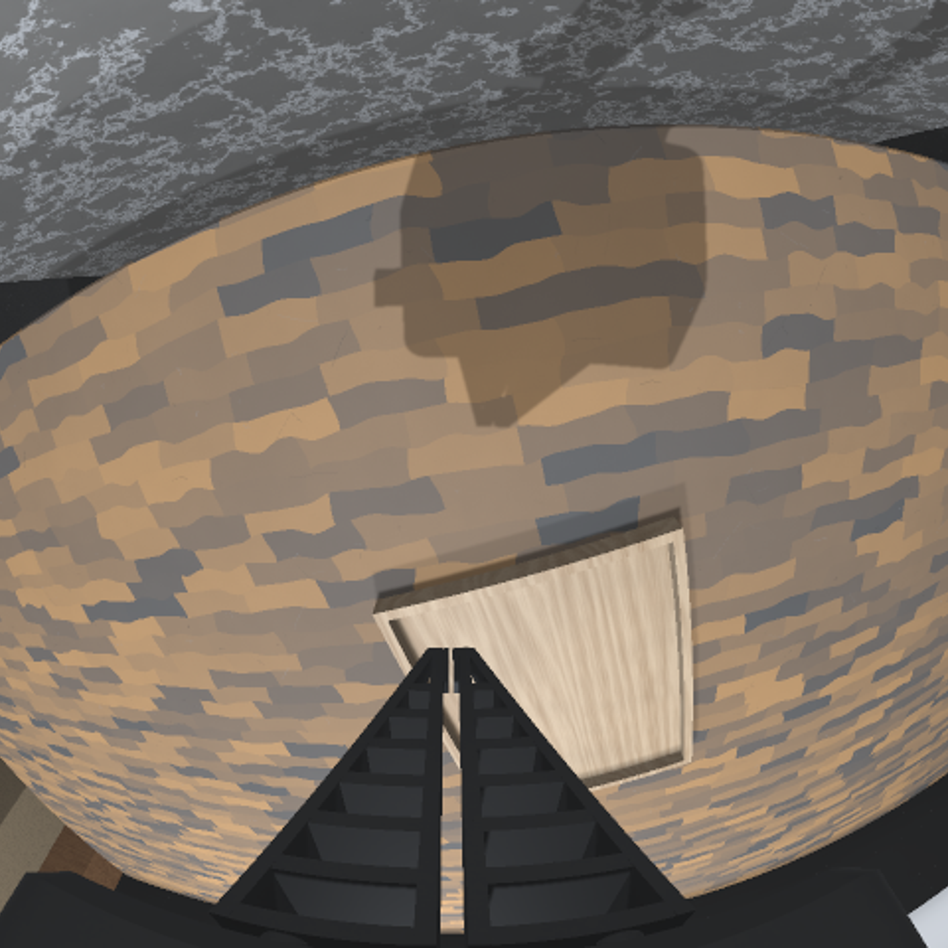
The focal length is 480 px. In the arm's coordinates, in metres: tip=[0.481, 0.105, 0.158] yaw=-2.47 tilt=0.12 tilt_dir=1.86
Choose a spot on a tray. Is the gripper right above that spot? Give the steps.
Tray: pixel (573, 648)
Going straight down, the gripper lands at: (459, 511)
Gap right in the image ≈ 0.058 m
Gap up in the image ≈ -0.075 m
Image right, in the arm's axes = (cos(yaw), sin(yaw)) = (cos(-2.47), sin(-2.47)) = (-0.783, -0.622)
Image up, in the arm's axes = (-sin(yaw), cos(yaw)) = (0.622, -0.783)
Move = gap right * image right + gap up * image up = 0.058 * (-0.783, -0.622) + (-0.075) * (0.622, -0.783) = (-0.092, 0.023) m
Goal = tip + move = (0.481, 0.105) + (-0.092, 0.023) = (0.389, 0.128) m
Length of the move = sqrt((-0.092)^2 + 0.023^2) = 0.095 m
Lined up (within 0.02 m)? 0.095 >= 0.02, so no
